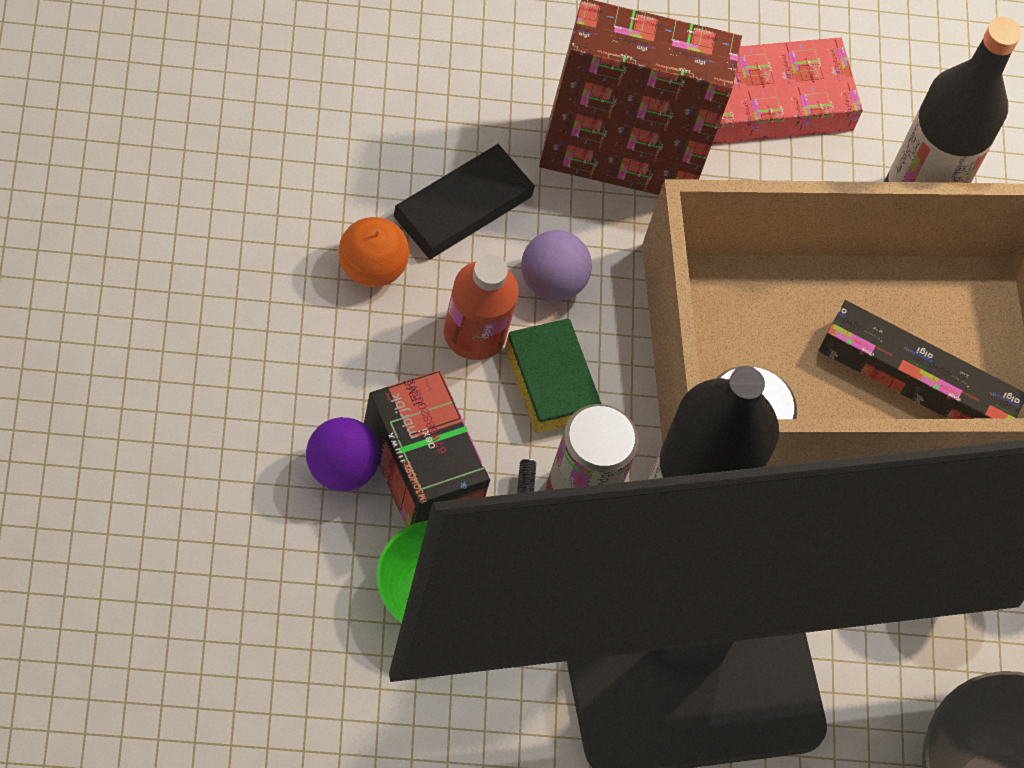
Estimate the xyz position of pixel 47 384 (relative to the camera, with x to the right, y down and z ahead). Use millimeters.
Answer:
(-421, 0, 2466)

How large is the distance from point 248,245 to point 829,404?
567mm

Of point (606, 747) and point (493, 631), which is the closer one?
point (493, 631)

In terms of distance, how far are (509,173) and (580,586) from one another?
576mm

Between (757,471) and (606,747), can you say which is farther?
(606,747)

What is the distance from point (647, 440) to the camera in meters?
2.521

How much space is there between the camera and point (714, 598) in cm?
224.1

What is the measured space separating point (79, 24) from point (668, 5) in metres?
0.590

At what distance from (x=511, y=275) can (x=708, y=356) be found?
21.8 centimetres

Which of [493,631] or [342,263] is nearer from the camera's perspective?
[493,631]

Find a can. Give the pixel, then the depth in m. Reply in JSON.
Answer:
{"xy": [594, 448], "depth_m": 2.372}

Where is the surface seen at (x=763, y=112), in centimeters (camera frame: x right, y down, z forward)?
(24.6, -26.6, 265.9)

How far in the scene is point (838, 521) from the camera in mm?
2135

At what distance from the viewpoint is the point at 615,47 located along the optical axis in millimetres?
2469

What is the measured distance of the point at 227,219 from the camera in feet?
8.428

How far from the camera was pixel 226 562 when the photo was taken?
7.906 feet

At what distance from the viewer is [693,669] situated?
2.412 m

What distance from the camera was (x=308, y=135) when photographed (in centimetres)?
262.3
